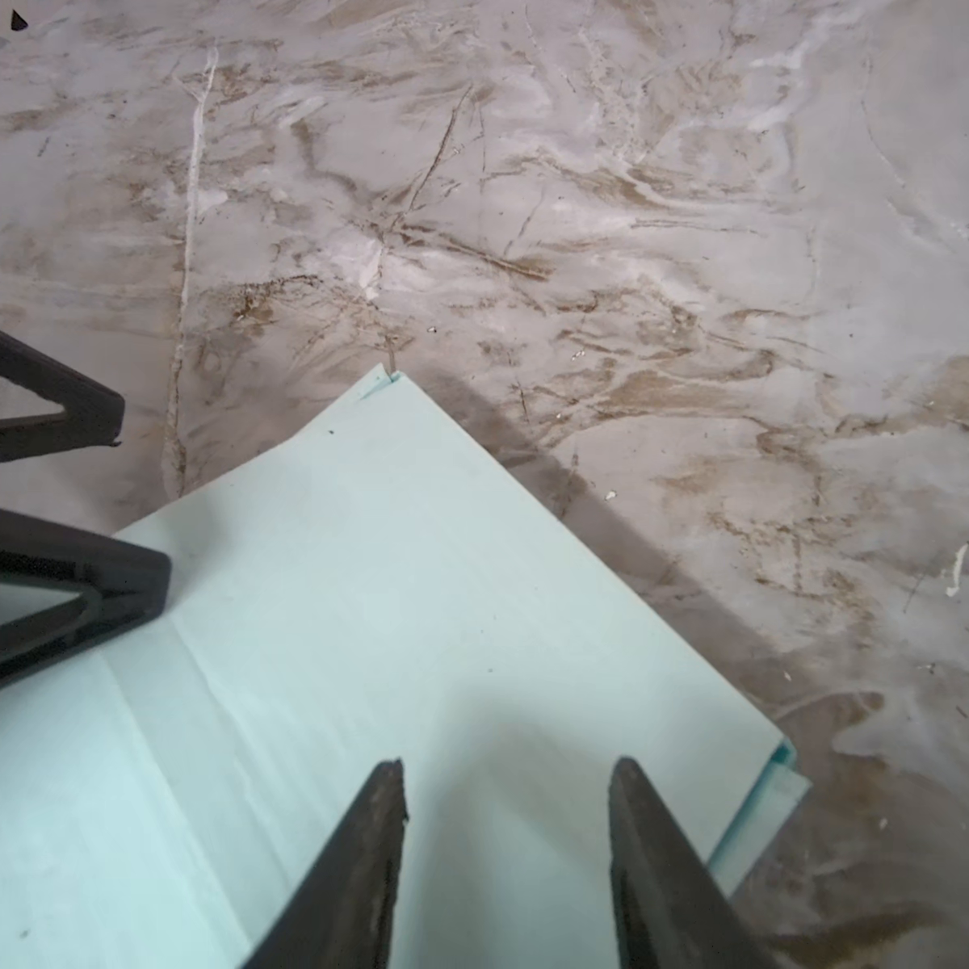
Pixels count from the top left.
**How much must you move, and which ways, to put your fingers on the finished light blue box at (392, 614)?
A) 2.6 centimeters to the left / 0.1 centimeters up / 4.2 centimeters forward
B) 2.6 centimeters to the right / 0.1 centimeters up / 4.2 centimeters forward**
A)

